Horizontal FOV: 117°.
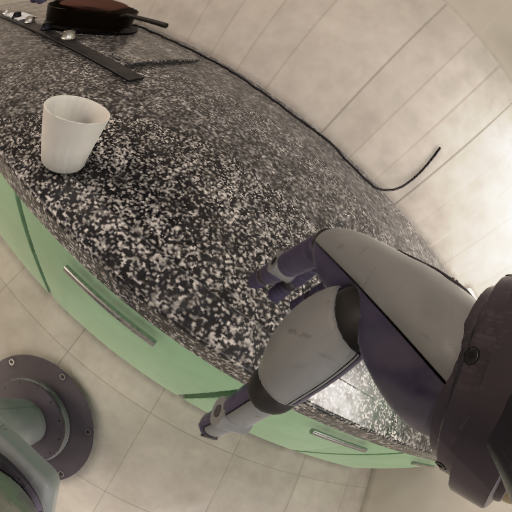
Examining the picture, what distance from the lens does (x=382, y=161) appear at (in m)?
1.071

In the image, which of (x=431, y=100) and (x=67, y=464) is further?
(x=431, y=100)

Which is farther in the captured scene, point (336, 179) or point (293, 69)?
point (293, 69)

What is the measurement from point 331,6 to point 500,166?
1.118 meters

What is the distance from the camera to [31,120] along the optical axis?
0.284 m

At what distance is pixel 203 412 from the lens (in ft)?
3.284

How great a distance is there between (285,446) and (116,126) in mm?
1451

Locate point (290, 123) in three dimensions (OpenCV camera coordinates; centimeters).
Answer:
(13.8, -52.9, 89.8)

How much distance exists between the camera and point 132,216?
1.068 feet

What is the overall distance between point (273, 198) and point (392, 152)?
0.878m

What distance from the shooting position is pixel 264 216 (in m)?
0.484

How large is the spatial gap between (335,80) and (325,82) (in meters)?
0.049

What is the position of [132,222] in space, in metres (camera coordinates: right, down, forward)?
(-0.174, -0.047, 0.321)

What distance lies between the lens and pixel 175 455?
0.818m

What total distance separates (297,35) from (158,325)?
1.251 meters

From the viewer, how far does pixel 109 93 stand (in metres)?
0.433

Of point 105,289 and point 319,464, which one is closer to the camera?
point 105,289

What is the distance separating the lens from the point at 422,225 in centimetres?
118.0

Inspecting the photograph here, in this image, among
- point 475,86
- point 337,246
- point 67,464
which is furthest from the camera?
point 475,86

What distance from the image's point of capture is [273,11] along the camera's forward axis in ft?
2.497

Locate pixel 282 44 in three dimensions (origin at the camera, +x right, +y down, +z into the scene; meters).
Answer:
(0.123, -0.983, 0.868)

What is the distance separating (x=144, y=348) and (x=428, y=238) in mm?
1480

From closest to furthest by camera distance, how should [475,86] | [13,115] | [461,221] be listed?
[13,115] < [475,86] < [461,221]
